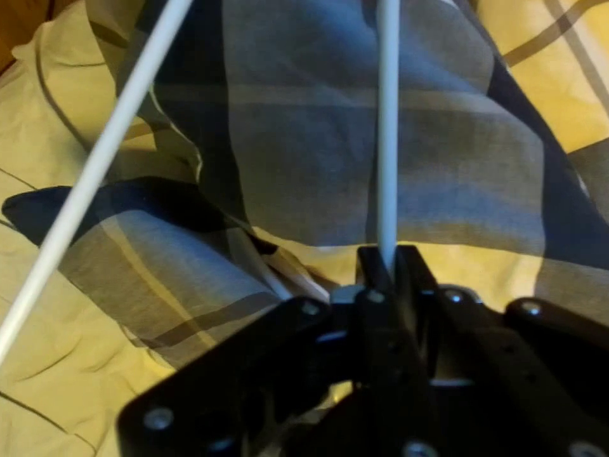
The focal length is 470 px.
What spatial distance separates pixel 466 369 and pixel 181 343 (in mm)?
221

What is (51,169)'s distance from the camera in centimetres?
39.9

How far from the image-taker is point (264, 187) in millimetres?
251

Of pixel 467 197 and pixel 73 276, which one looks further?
pixel 73 276

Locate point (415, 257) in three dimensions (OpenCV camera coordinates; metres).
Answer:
(0.037, 0.010, 0.157)

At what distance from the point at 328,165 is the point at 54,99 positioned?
0.897 feet

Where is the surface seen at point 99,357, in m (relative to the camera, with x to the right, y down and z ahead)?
(-0.201, 0.127, 0.455)

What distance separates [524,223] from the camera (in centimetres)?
22.8

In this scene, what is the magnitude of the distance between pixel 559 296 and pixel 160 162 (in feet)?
0.882

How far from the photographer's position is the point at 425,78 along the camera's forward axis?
0.232 m

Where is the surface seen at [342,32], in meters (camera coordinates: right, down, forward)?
(0.018, -0.093, 0.222)

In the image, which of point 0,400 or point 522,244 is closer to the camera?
point 522,244

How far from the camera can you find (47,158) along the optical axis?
0.397m

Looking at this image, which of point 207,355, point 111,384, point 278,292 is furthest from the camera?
point 111,384

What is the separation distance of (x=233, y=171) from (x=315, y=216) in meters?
0.053

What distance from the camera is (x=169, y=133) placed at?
1.085 ft

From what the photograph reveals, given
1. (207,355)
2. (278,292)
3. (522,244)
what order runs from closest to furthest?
(207,355)
(522,244)
(278,292)

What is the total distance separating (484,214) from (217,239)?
5.98 inches

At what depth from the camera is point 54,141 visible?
39.1 centimetres

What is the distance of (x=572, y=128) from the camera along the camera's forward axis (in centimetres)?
30.6

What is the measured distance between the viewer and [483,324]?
11.3cm

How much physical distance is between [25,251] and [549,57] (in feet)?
1.479

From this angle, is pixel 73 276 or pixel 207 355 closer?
pixel 207 355
